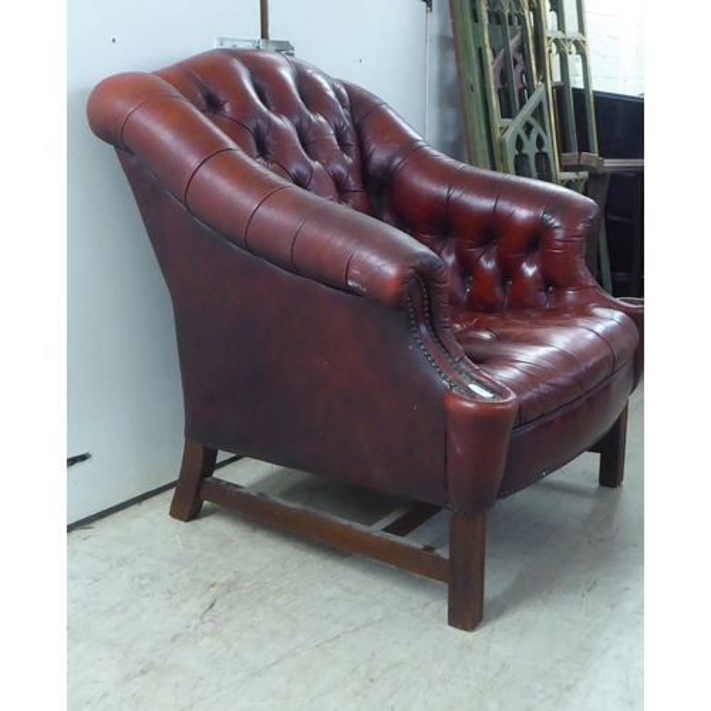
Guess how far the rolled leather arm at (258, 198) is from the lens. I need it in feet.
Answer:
7.6 ft.
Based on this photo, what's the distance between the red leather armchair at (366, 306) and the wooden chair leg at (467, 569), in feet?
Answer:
roughly 1.6 ft
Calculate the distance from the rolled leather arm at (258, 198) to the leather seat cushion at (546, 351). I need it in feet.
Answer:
About 2.0 ft, straight-line.
